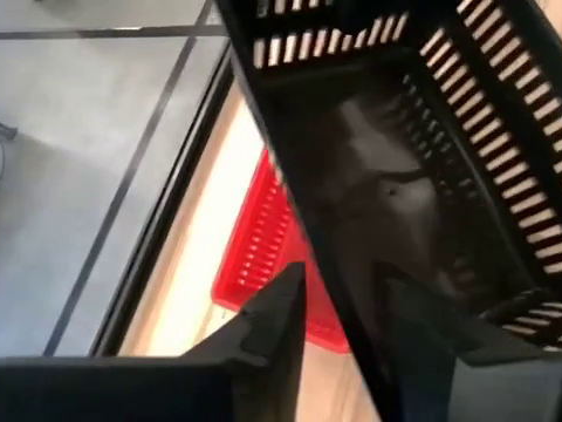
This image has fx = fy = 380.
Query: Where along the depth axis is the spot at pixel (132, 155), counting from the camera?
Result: 206.9 cm
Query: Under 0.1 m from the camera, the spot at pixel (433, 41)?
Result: No
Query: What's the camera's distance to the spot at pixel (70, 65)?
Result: 272.3 cm
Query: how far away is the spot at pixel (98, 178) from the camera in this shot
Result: 214.3 cm
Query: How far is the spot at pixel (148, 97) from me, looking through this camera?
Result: 218.3 cm
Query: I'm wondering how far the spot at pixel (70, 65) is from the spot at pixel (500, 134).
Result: 314.5 cm
